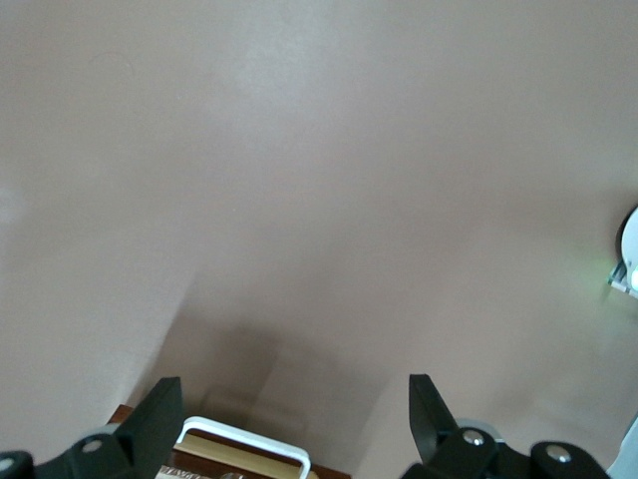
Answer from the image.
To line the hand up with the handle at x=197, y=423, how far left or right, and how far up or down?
5.1 inches to the left and 7.2 inches down.
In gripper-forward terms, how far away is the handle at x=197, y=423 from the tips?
10.3 inches.
